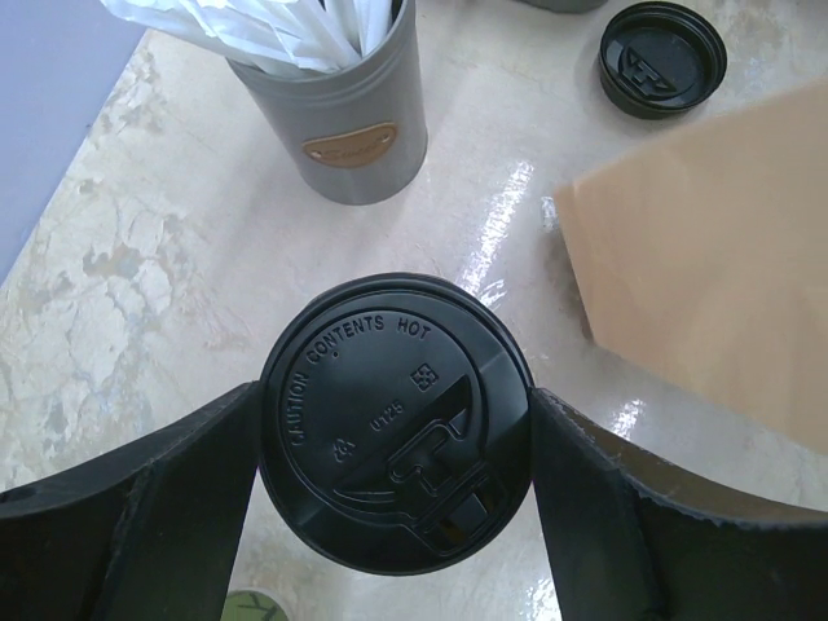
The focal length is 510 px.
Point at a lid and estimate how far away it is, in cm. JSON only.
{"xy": [395, 426], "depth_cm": 14.3}
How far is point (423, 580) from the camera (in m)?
0.340
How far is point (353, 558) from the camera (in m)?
0.139
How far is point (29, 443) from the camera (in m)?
0.371
